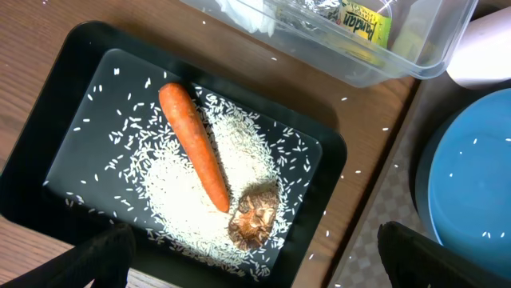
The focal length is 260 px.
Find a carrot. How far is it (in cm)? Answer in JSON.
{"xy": [178, 107], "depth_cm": 24.0}
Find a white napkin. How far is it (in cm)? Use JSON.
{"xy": [242, 16], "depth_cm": 24.2}
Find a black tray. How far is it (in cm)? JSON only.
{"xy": [98, 47], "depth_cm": 25.2}
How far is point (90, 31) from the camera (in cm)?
23.1
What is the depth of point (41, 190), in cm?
25.3
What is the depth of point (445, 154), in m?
0.287
